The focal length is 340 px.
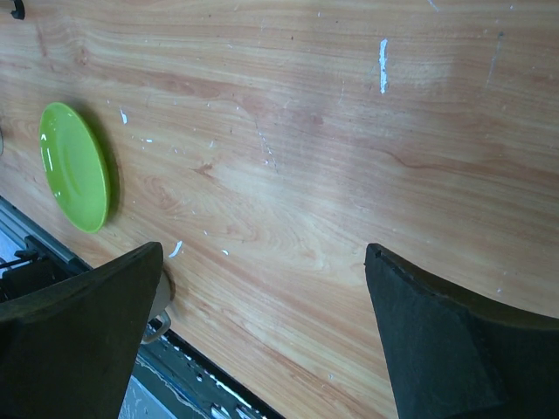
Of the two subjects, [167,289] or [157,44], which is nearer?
[157,44]

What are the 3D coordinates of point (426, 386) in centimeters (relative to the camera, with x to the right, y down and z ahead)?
(4.0, 4.8, 9.1)

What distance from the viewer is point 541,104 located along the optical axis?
0.141 meters

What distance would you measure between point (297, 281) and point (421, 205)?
0.108 m

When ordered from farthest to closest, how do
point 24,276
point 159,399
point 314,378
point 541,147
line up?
1. point 24,276
2. point 159,399
3. point 314,378
4. point 541,147

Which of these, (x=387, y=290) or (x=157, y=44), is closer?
(x=387, y=290)

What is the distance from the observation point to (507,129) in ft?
0.491

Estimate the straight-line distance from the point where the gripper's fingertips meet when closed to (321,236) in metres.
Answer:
0.085

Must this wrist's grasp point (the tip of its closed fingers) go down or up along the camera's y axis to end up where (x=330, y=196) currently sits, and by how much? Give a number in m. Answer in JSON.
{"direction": "up", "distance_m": 0.026}

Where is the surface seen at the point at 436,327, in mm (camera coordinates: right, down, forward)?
(40, 31, 85)

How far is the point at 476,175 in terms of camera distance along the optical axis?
16.2cm

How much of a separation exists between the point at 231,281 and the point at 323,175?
13.6cm

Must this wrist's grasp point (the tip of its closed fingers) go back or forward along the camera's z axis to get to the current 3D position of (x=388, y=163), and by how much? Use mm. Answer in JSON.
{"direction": "forward", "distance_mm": 37}

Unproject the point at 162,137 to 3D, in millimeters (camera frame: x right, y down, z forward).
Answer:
(-100, -61, 298)

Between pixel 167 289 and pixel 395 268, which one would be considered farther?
pixel 167 289

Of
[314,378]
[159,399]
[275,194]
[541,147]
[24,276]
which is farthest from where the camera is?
[24,276]

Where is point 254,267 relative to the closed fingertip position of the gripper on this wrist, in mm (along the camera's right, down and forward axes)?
(-11, 29, 123)

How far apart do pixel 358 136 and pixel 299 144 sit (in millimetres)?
41

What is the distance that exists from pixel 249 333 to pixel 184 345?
123 mm

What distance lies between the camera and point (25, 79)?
43.7 cm

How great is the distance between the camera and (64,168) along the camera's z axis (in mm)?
419

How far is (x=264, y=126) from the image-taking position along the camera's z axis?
0.752 ft

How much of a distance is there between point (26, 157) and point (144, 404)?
408 millimetres

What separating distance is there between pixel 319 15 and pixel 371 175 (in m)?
0.094

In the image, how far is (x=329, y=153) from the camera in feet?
0.675

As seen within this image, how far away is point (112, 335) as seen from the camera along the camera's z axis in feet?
0.345

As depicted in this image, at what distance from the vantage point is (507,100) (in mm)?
147
